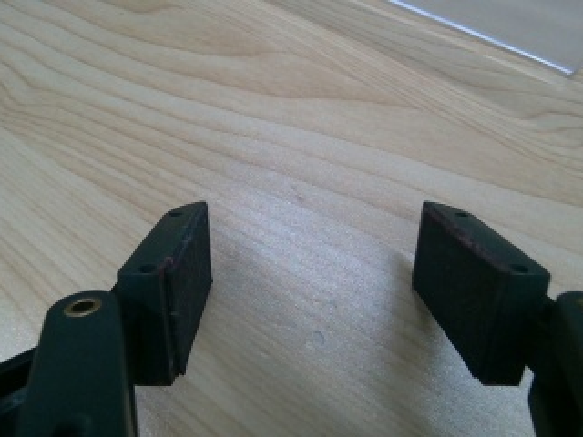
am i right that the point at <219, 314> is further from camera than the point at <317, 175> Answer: no
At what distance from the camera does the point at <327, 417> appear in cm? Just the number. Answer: 9.2
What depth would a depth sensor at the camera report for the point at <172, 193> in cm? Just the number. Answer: 12.1
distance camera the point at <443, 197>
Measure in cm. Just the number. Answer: 12.3
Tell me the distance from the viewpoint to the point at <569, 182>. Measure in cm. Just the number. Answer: 12.6
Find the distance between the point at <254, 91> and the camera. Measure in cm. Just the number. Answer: 14.3
